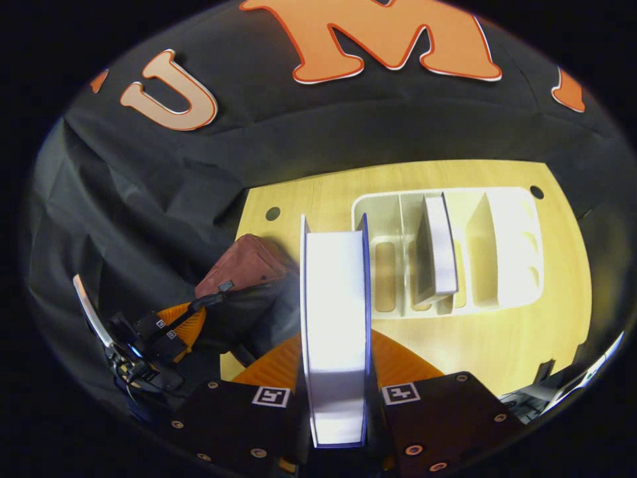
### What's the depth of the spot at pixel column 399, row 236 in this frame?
Maybe 0.478 m.

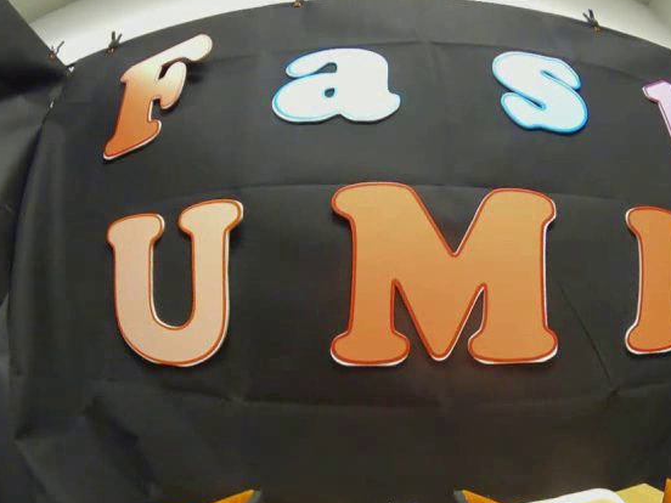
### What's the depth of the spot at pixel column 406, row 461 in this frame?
Maybe 0.563 m.

